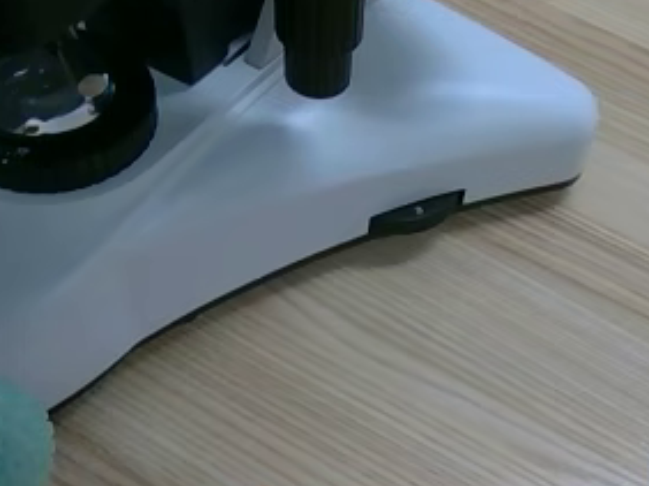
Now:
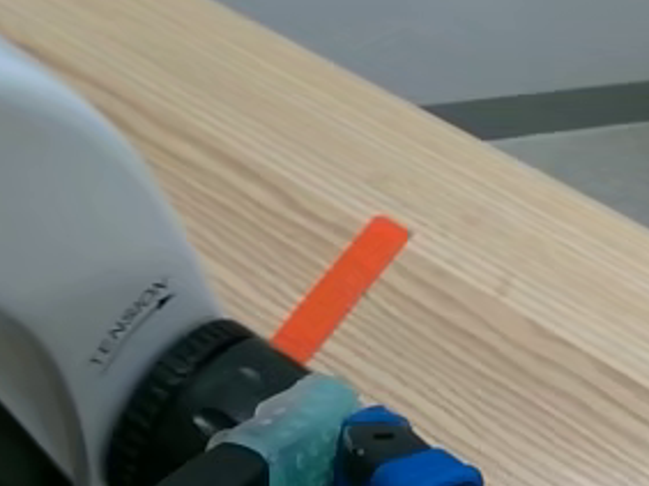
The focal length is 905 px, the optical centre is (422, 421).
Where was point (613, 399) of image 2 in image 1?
[646, 65]
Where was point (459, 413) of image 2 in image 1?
hidden
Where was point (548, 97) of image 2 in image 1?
hidden
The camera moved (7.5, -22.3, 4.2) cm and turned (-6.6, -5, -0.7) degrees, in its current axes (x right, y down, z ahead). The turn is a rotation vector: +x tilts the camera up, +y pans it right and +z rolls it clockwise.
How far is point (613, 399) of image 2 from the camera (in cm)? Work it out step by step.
Match in image 1: (646, 65)
Lens distortion: small
With the camera's turn undone = (646, 65) rotated by (6.6, 5, 0.7) degrees = (753, -70)
Disparity in y = -70 - 399 = -469 px
Pixels from centre = -70 - 421 = -491 px
Depth = (focal length · move down - pixels from centre · move ahead) / disparity = (905 · (-22.3) - (-491) · 4.2) / (-469) = (-20181.5 - (-2062.2)) / (-469) = -18119.3 / (-469) = 38.6 cm
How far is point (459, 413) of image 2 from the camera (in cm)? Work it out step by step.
Match in image 1: hidden, so can't triangulate
Estimated depth ≈ 37.9 cm
